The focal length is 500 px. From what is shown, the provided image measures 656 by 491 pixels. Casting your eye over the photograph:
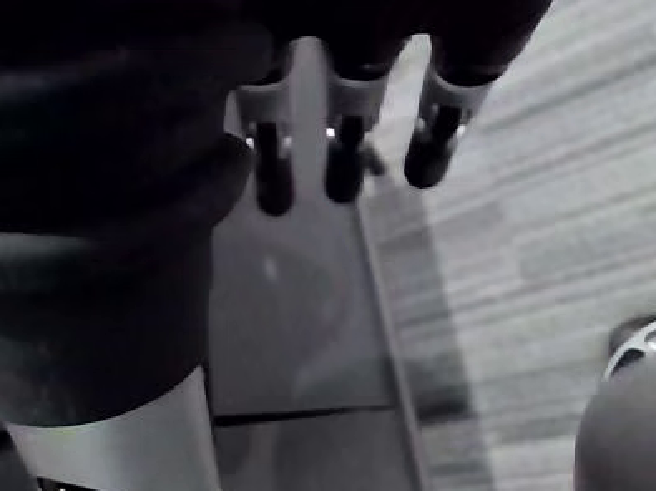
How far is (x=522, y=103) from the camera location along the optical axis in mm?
622

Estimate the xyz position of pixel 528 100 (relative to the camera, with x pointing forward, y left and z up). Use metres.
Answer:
(0.617, -0.241, 0.174)

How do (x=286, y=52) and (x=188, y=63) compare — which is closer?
(x=188, y=63)

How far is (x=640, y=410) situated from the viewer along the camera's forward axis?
109 millimetres

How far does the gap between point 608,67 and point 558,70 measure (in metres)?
0.052

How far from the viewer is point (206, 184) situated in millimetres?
61

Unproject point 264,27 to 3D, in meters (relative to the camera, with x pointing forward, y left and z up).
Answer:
(0.064, 0.008, 0.027)

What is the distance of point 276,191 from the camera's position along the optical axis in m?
0.154

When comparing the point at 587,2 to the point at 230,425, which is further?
the point at 587,2

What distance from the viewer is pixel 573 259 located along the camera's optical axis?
554 millimetres

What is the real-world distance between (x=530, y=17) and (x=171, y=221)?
0.234 feet

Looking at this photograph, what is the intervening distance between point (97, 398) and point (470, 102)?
0.365 ft

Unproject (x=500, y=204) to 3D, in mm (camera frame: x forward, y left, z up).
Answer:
(607, -207, 48)

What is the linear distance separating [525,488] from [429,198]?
1.178 ft

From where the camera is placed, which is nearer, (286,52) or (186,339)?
(186,339)

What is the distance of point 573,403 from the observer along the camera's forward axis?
52.2cm

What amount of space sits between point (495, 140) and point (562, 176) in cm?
9.3

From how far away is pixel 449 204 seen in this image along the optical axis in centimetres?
64.0

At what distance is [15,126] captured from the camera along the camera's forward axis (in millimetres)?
45

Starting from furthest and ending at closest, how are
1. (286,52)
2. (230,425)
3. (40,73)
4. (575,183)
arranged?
(575,183)
(230,425)
(286,52)
(40,73)

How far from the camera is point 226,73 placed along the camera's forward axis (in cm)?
5.9

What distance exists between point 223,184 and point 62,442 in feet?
0.126

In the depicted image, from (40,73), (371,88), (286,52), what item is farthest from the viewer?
(371,88)
